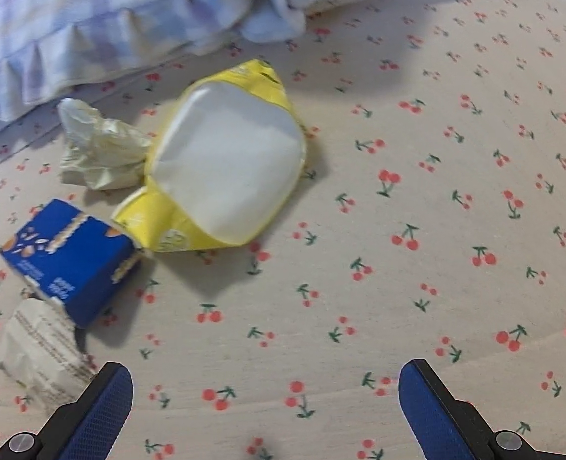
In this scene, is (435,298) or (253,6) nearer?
(435,298)

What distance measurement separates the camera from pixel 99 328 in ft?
0.576

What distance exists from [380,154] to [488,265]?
86mm

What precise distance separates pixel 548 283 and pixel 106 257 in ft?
0.767

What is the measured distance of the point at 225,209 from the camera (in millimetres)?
161

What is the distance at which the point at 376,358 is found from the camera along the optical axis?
0.141 meters

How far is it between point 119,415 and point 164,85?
25.1cm

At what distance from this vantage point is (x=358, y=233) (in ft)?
0.557

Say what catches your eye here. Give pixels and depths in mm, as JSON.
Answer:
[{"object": "crumpled white wrapper", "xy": [37, 354], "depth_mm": 155}, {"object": "rolled blue checked blanket", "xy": [106, 8], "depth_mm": 183}, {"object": "cherry-print cloth", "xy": [440, 233], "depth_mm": 159}, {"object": "blue carton", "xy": [72, 257], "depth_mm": 164}, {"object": "crumpled pale wad", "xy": [96, 149], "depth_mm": 182}]

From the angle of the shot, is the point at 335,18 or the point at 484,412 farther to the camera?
the point at 335,18

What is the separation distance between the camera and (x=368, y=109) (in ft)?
0.671

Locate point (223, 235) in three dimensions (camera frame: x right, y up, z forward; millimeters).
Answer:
(-28, -2, 161)

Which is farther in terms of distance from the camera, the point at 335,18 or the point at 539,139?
the point at 335,18

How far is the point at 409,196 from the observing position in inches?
6.77

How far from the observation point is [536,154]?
0.163 meters

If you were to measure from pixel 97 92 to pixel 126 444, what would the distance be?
285 millimetres

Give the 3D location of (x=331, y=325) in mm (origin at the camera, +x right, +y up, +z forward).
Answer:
(23, -44, 153)

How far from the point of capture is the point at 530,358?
0.398 feet
